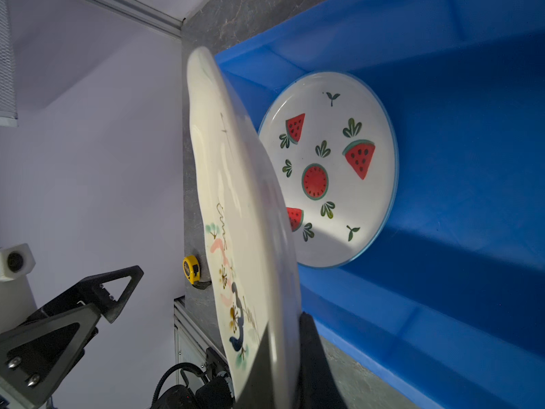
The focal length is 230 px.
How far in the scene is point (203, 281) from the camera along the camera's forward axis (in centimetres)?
57.8

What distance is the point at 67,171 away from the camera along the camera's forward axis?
549 millimetres

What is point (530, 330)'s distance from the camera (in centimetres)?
16.0

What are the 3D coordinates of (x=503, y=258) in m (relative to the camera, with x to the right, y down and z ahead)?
(0.179, 0.039, 0.167)

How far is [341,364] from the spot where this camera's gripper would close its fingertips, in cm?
26.3

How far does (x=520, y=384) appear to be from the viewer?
0.167 metres

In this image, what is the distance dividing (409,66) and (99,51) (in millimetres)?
664

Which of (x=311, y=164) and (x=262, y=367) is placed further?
(x=311, y=164)

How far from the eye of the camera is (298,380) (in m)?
0.067

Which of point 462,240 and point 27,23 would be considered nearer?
point 462,240

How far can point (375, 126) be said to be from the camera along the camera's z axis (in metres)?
0.191

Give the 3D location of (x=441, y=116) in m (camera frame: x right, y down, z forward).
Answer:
(0.148, -0.072, 0.189)

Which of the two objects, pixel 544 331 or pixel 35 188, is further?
pixel 35 188

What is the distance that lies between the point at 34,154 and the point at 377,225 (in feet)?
2.228

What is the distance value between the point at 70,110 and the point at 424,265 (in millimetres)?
720

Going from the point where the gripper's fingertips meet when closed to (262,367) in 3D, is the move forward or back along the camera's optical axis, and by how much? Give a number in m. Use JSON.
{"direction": "back", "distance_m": 0.029}

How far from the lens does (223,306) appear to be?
15.7 centimetres

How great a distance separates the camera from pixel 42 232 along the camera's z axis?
0.540 m

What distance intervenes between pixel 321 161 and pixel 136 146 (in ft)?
1.826

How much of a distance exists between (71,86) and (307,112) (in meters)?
0.573

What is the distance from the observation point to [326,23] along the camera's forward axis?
0.556 feet

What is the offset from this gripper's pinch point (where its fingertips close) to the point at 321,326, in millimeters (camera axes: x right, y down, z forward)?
(35, 46, 94)

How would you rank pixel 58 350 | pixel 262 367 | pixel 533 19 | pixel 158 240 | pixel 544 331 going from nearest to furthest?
pixel 262 367
pixel 533 19
pixel 544 331
pixel 58 350
pixel 158 240

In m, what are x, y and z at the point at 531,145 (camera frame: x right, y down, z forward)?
(0.185, -0.039, 0.150)

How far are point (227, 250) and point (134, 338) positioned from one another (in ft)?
2.383

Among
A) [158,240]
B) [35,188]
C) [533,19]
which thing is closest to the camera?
[533,19]

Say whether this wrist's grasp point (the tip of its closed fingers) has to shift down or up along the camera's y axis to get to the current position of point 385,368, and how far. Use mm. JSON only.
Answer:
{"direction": "down", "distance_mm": 55}
